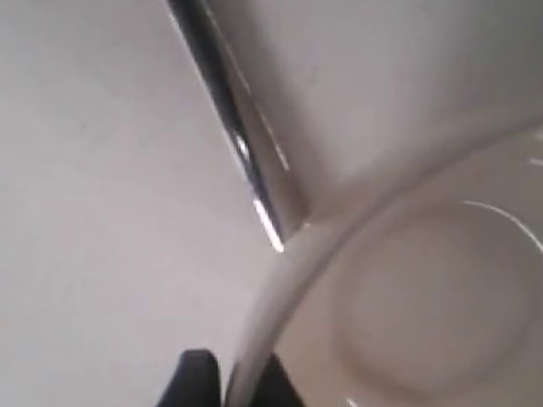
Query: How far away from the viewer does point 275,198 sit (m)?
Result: 0.160 m
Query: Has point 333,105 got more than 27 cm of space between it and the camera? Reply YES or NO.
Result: NO
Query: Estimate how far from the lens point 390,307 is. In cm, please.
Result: 16.5 cm
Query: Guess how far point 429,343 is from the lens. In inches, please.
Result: 6.6 in
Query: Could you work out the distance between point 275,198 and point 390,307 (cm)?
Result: 3.7 cm
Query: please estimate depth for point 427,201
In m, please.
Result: 0.158 m
